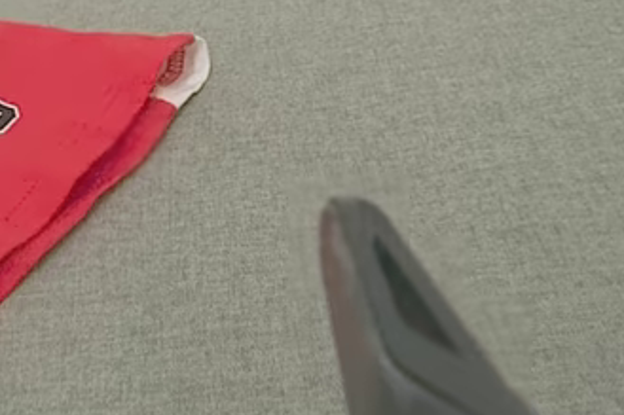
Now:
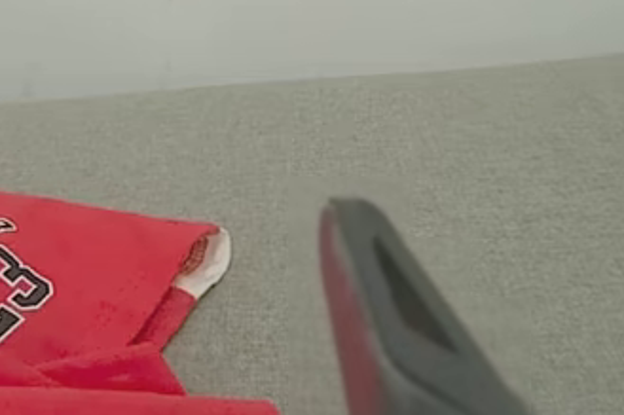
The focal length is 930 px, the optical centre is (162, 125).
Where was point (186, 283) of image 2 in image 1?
[165, 93]
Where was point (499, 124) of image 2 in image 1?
out of view
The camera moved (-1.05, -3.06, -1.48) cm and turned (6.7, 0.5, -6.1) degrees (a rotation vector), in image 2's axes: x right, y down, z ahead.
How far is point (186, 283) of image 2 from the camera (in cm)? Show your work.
Match in image 1: (165, 93)
Lens distortion: small
Without the rotation = (165, 93) rotated by (-6.7, -0.5, 6.1) degrees = (154, 202)
Disparity in y = 202 - 283 = -81 px
Pixels from centre = 202 - 125 = 77 px
Depth = (focal length · move down - pixels from centre · move ahead) / disparity = (930 · (-3.06) - 77 · (-1.48)) / (-81) = (-2845.8 - (-113.96)) / (-81) = -2731.84 / (-81) = 33.7 cm
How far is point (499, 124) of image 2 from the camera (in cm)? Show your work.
Match in image 1: out of view, so can't triangulate
Depth by eye ≈ 41.5 cm
